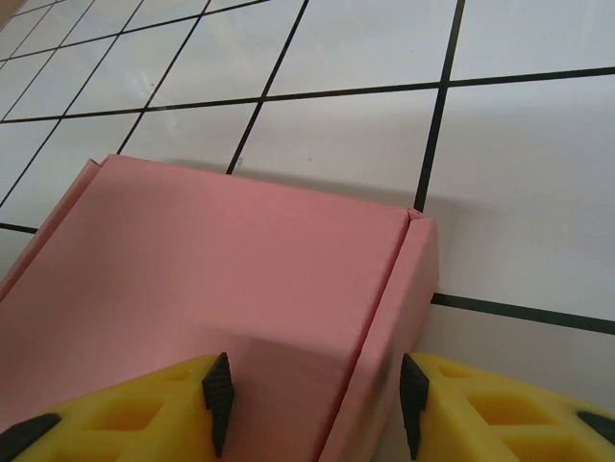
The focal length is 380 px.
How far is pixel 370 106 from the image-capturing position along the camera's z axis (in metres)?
0.182

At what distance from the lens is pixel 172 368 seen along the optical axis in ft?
0.266

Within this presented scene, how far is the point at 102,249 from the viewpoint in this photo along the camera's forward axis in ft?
0.460

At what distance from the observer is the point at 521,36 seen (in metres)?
0.167

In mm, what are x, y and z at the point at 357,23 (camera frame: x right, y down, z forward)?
(29, -121, 217)

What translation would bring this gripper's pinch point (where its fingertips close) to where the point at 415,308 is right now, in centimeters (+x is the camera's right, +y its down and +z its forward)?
(2.8, -1.4, 1.3)

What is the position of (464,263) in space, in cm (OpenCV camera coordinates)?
(5.4, 1.0, 13.0)

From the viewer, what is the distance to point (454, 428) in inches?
2.44

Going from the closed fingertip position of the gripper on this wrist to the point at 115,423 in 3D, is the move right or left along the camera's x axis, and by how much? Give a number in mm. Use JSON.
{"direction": "left", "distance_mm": 37}

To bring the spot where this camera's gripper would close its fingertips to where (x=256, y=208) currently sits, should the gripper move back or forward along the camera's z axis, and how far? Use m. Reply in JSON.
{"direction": "forward", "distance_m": 0.028}

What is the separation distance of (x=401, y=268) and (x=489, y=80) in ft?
0.377

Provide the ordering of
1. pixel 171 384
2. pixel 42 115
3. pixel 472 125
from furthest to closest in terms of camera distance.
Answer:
pixel 42 115, pixel 472 125, pixel 171 384

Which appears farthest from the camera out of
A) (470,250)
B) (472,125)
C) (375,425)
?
(472,125)

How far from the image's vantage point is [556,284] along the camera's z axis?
0.116m

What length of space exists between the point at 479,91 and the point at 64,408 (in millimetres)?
176

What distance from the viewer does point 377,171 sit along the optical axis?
0.162 metres

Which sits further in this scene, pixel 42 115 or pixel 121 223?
pixel 42 115

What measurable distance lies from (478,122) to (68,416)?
0.533ft

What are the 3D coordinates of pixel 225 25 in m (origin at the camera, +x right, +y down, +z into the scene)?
(-0.060, -0.154, 0.277)

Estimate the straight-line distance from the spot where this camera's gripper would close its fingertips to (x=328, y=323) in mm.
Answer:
13

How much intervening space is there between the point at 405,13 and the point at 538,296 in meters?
0.166

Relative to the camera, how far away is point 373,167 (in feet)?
0.539

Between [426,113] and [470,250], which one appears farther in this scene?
[426,113]

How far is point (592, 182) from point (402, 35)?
4.79 inches

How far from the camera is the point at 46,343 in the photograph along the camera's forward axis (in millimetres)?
128

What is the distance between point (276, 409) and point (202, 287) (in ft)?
0.141

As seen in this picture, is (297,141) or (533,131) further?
(297,141)
